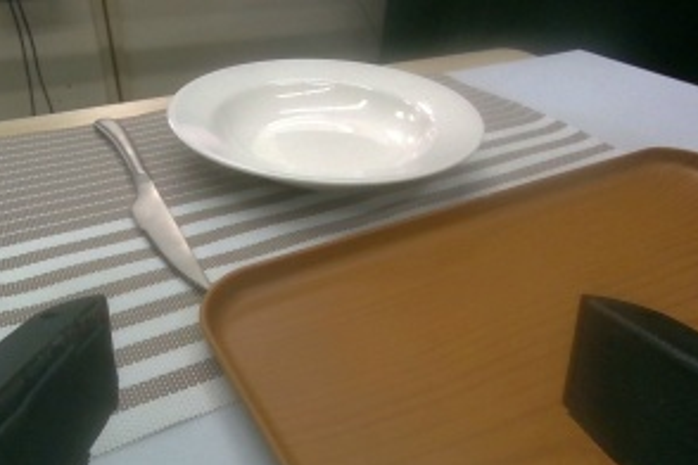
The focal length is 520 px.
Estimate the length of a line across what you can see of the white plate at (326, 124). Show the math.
Physical size ≈ 20.1 cm
Opposite edges: (172, 124), (480, 124)
Apparent size = 480 − 172 = 308 px
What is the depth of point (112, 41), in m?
1.33
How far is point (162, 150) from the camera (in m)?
0.37
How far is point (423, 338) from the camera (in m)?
0.23
